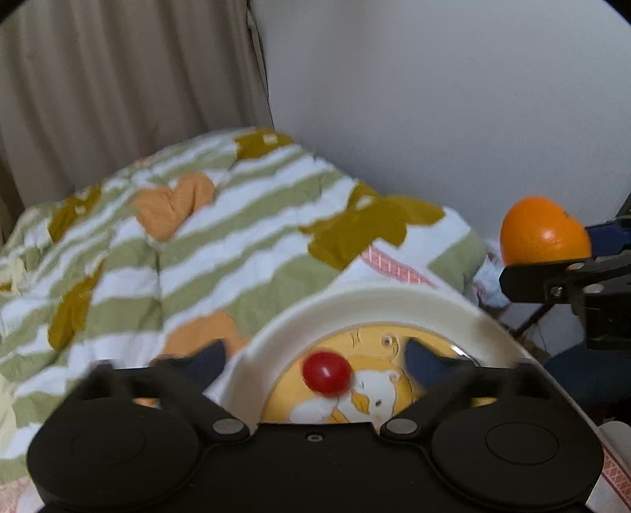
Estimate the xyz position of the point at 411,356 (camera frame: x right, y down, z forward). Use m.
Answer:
(0.045, 0.038, 0.131)

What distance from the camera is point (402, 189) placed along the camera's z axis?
771 mm

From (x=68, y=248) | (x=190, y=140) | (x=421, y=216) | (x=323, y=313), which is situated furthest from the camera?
(x=190, y=140)

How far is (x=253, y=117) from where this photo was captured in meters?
1.079

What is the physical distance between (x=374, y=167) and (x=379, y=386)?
75.0cm

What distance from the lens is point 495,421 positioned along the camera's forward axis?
0.055 m

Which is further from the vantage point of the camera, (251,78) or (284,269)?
(251,78)

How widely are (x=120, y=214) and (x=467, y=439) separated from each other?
0.804 metres

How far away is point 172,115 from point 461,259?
1.133 metres

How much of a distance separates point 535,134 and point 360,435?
1.984ft

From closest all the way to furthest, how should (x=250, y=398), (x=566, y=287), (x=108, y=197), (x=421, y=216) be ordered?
(x=566, y=287)
(x=250, y=398)
(x=421, y=216)
(x=108, y=197)

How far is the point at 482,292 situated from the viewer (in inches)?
23.31

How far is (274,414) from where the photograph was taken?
0.561 feet

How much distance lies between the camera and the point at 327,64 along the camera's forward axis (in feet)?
2.282

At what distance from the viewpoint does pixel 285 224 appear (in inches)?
22.64

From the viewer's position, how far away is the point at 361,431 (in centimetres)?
6.1

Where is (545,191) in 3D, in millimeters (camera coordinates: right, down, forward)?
(459, -168, 436)

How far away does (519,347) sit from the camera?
0.528 ft

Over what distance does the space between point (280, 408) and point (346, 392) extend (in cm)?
4.4

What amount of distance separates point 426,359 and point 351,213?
378 millimetres

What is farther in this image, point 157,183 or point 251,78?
point 251,78

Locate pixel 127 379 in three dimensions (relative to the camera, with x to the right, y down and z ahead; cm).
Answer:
(-6.4, 3.5, 8.1)

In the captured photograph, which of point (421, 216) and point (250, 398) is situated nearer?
point (250, 398)
